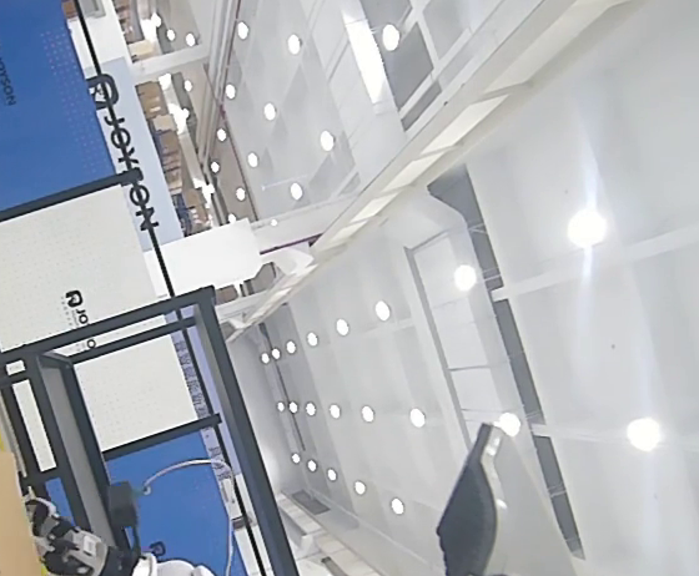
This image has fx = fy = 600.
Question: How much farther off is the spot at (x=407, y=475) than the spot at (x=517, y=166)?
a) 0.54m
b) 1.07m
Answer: b) 1.07m

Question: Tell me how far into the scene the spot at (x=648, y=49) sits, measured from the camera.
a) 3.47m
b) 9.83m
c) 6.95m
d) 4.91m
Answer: d) 4.91m

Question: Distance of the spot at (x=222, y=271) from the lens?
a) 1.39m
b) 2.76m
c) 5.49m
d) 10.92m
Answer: c) 5.49m

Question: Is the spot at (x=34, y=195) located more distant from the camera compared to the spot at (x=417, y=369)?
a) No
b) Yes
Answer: a) No

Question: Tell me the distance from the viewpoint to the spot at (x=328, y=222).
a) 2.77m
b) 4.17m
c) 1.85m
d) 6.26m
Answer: d) 6.26m

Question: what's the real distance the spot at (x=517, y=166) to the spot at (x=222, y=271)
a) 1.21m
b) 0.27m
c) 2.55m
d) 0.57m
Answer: c) 2.55m

